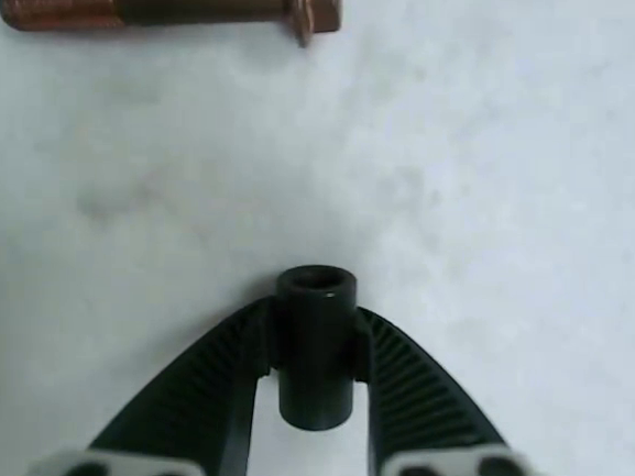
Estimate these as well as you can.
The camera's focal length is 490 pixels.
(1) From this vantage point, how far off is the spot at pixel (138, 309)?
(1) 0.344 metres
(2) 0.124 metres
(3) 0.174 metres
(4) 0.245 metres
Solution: 2
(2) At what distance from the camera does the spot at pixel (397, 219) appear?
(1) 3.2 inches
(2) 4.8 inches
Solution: 2
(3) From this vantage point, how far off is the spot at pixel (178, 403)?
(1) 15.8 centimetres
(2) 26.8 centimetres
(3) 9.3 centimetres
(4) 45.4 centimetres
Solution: 3
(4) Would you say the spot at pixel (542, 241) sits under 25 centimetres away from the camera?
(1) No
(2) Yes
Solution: 2
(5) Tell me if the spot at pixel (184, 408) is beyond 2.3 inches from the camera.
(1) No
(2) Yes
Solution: 2
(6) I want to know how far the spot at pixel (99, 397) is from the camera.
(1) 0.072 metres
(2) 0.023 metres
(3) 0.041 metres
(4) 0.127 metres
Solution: 4
